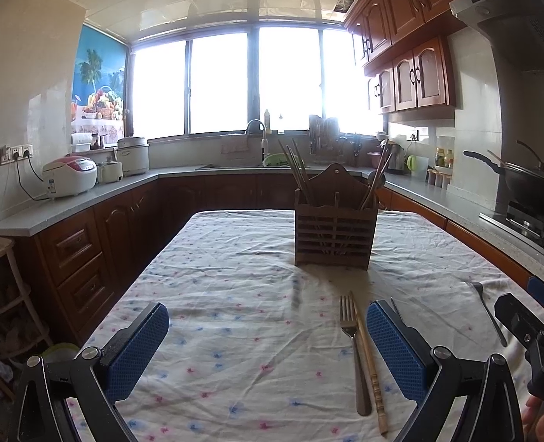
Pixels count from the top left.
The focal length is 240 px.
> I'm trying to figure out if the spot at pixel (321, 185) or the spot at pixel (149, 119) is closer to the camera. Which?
The spot at pixel (321, 185)
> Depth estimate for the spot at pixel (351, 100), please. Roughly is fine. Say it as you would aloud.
Two thousand sixty-eight millimetres
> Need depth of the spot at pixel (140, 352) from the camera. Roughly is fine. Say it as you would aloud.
Seventy-four millimetres
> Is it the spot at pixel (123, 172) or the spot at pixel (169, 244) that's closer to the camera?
The spot at pixel (169, 244)
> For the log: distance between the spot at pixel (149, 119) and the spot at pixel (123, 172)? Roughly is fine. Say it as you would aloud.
Nine hundred thirty-eight millimetres
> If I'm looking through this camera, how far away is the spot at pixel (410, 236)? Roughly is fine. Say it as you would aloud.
Five hundred sixty-nine millimetres
